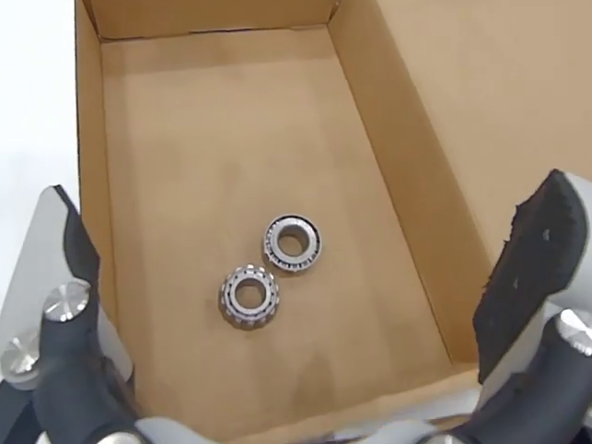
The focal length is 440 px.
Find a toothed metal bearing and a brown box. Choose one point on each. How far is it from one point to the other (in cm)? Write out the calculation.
Toothed metal bearing: pixel (249, 279), depth ~ 27.0 cm
Brown box: pixel (516, 32), depth ~ 30.6 cm
Gap across the image ~ 24.6 cm
Depth gap = 30.6 - 27.0 = 3.6 cm
Straight-line distance = sqrt(gap across the image**2 + depth gap**2) = sqrt(24.6**2 + 3.6**2) = 24.9 cm
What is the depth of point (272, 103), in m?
0.349
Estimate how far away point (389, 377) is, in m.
0.264
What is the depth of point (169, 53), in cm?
35.7
